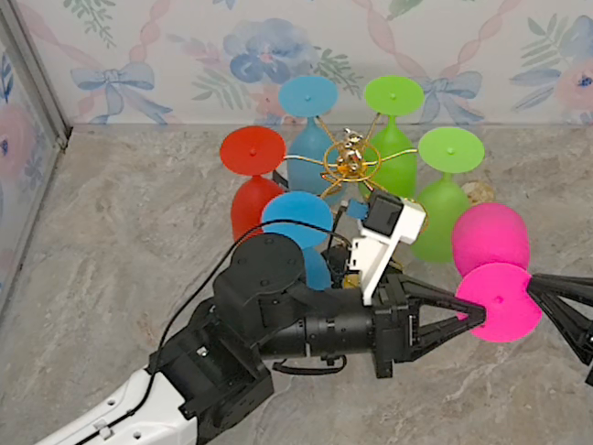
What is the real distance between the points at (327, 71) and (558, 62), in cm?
39.6
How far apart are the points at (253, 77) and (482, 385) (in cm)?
63.4
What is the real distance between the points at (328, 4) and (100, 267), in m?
0.541
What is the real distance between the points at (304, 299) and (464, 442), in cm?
47.8
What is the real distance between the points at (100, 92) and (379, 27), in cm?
50.8
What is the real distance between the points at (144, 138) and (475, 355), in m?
0.688
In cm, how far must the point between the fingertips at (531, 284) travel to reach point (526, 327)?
4.2
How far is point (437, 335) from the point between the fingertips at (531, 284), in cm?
9.2
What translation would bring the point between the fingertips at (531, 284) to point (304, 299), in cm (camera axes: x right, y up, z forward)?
-19.0, -0.3, -7.3
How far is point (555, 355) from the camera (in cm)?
96.1
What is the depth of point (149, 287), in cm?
102.9
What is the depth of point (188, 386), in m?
0.526
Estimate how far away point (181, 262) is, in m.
1.060
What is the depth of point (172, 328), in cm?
56.4
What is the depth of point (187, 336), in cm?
57.4
